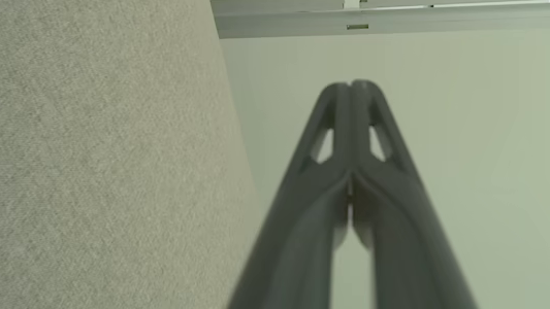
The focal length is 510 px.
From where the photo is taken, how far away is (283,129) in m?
0.886

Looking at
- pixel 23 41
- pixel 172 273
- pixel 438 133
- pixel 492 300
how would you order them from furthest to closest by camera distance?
pixel 492 300
pixel 438 133
pixel 172 273
pixel 23 41

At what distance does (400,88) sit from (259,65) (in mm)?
232

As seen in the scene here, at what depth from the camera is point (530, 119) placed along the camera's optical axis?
0.785 metres

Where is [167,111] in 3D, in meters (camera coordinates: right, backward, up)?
(-0.070, -0.343, 0.029)

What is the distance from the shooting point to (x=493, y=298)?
107.2 centimetres

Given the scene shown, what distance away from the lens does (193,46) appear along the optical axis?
1.282 ft

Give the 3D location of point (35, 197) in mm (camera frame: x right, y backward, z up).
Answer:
(-99, -224, -17)

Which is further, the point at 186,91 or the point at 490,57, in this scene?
the point at 490,57

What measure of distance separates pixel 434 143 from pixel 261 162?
312 millimetres

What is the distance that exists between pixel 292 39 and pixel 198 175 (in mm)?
430

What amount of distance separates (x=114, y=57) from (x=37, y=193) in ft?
0.278

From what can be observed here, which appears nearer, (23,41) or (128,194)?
(23,41)

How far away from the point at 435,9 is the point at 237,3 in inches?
11.78

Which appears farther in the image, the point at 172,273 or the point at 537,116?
the point at 537,116

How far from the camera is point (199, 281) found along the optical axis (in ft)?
1.313

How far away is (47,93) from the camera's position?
0.225 meters

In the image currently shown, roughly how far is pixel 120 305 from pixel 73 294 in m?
0.044

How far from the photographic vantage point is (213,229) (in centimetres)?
43.1

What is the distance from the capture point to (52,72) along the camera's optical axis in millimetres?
226

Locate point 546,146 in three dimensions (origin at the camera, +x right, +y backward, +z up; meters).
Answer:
(0.455, -0.813, 0.010)

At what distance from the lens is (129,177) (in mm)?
296

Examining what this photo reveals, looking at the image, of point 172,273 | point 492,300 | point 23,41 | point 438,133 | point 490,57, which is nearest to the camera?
point 23,41
